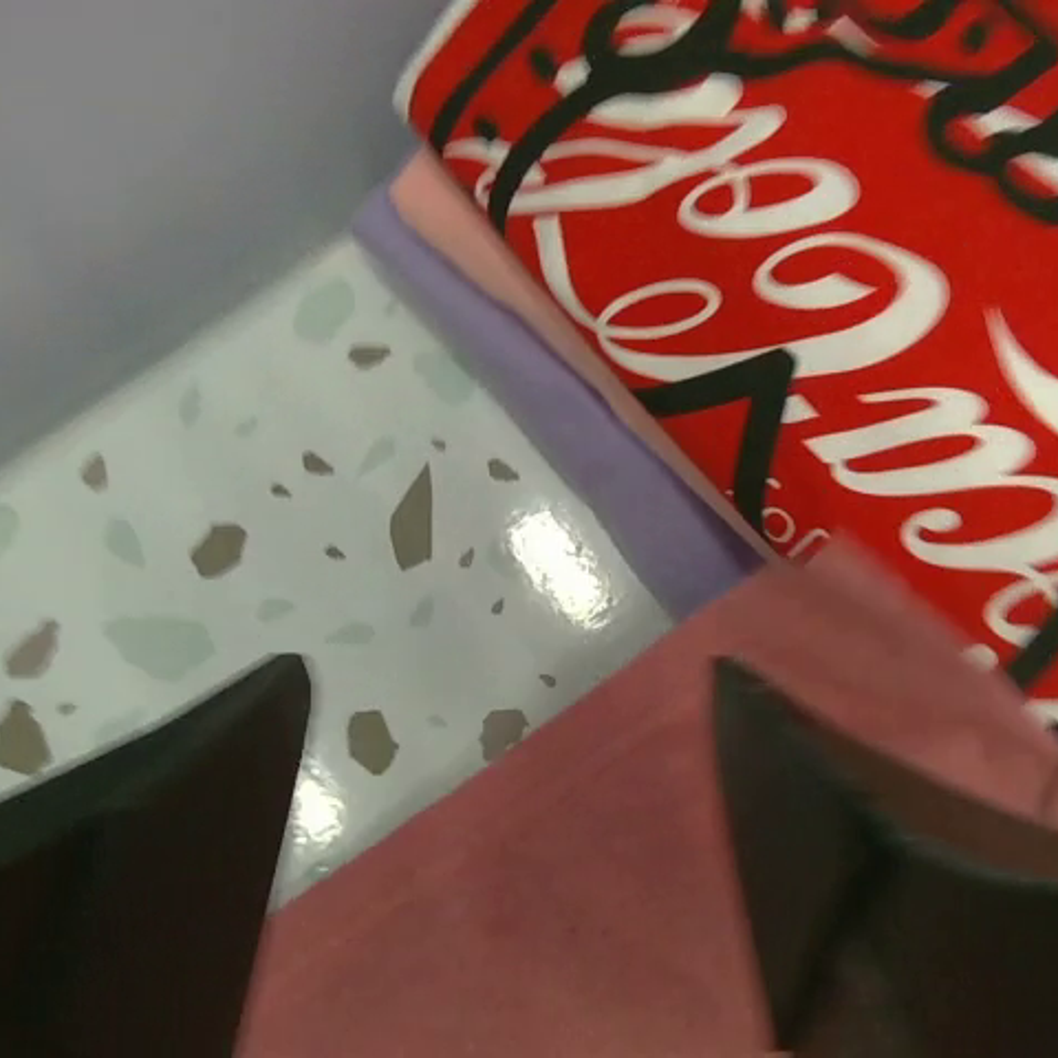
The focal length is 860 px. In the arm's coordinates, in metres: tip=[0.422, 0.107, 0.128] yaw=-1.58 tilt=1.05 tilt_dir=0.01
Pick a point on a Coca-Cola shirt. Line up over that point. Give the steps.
Coca-Cola shirt: at (895, 285)
Spot straight below the gripper: (532, 693)
Gap right in the picture: about 0.083 m
Gap up in the picture: about 0.088 m
Picture right, in the arm's axes = (cos(yaw), sin(yaw)) = (cos(-1.58), sin(-1.58)) = (-0.009, -1.000)
Picture up, in the arm's axes = (-sin(yaw), cos(yaw)) = (1.000, -0.009)
Move = gap right * picture right + gap up * picture up = 0.083 * (-0.009, -1.000) + 0.088 * (1.000, -0.009) = (0.087, -0.084) m
New position = tip + move = (0.422, 0.107) + (0.087, -0.084) = (0.509, 0.023) m
Length of the move = sqrt(0.087^2 + (-0.084)^2) = 0.121 m
Lined up to begin with (within 0.02 m)? 0.121 >= 0.02, so no
